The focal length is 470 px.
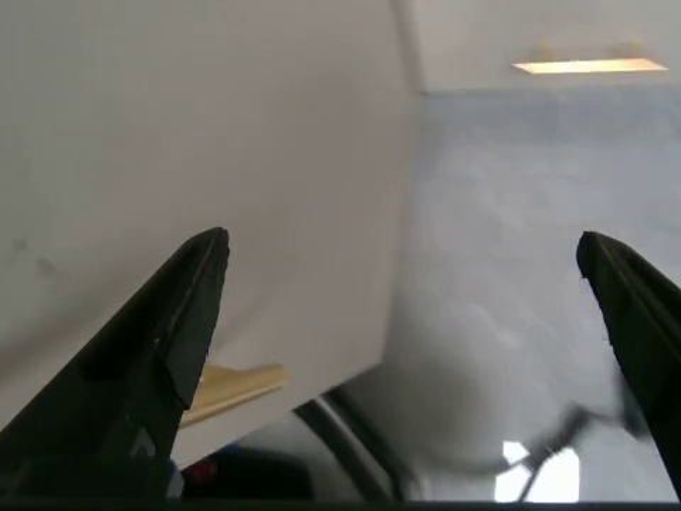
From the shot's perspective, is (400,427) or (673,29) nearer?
(673,29)

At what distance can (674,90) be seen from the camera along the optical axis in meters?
0.657

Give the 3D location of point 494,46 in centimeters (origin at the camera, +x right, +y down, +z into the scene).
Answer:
(18.2, -24.7, 53.5)

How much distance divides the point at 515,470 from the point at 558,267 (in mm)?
311

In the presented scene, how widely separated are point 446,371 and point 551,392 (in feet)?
0.514

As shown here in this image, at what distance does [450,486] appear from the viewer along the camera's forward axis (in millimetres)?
707

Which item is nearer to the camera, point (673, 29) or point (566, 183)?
point (673, 29)

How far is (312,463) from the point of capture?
54.7cm

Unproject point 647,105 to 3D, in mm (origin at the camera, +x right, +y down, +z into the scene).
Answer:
(457, -223, 660)

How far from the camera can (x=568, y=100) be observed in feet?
2.257

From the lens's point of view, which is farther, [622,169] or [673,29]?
[622,169]

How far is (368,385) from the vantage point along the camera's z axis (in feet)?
2.476

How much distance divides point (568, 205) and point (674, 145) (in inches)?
6.78

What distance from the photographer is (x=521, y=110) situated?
2.313 ft

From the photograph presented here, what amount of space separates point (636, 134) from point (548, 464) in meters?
0.508

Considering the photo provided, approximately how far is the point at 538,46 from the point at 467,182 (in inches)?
9.36

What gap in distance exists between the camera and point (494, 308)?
70.1cm

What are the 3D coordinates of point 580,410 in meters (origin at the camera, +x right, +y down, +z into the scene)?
(0.352, 0.227, 0.658)

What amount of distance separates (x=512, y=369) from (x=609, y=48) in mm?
450

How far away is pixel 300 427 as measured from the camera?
0.557m

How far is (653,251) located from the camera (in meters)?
0.649
